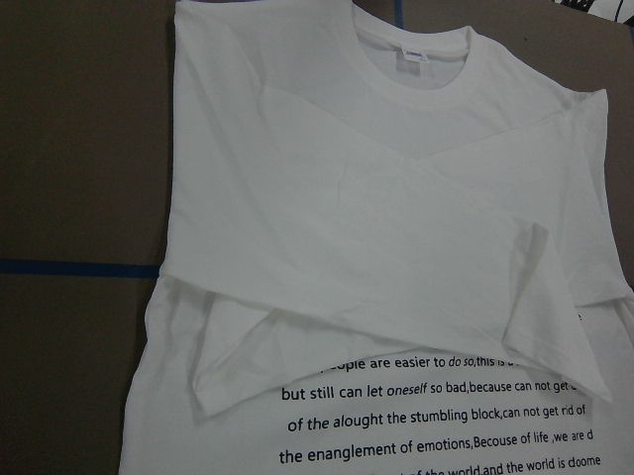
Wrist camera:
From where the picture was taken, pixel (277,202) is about 402 millimeters away.
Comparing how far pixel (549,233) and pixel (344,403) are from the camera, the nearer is pixel (344,403).
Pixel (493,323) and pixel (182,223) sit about 296 millimeters from each other.
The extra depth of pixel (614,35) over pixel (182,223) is 296 millimeters.
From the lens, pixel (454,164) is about 484 millimeters away.
